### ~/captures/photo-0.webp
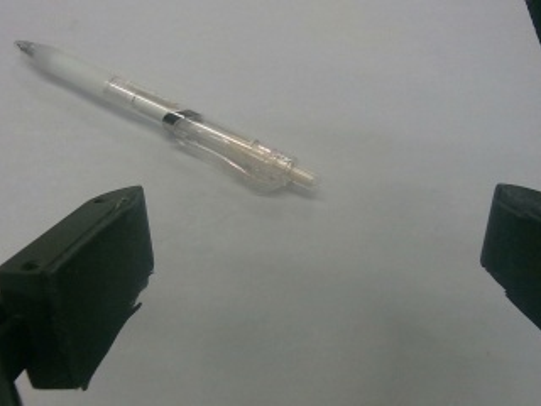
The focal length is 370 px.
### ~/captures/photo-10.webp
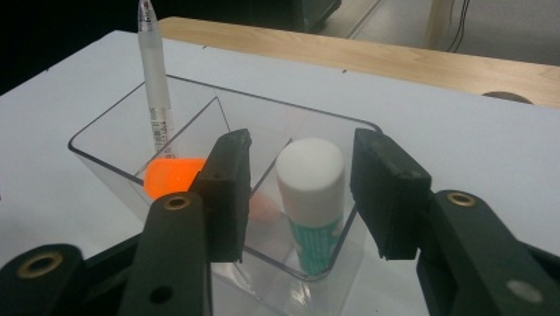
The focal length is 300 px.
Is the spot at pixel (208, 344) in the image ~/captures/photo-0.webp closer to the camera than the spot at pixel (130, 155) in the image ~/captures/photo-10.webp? yes
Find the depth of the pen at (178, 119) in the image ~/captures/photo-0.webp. 15.4 cm
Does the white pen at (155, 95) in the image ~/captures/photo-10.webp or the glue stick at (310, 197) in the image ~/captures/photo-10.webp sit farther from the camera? the white pen
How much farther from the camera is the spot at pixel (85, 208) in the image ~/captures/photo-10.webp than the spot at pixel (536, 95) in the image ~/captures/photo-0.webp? 6.7 cm
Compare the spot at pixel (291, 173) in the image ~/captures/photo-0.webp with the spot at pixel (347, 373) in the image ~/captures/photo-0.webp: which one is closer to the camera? the spot at pixel (347, 373) in the image ~/captures/photo-0.webp
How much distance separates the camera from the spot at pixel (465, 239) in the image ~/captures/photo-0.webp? 13.7 cm
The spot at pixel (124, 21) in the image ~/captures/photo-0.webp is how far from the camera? 19.1 cm
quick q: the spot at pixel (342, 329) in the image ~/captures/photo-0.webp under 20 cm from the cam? yes
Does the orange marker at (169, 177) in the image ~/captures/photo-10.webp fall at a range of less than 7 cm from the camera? no
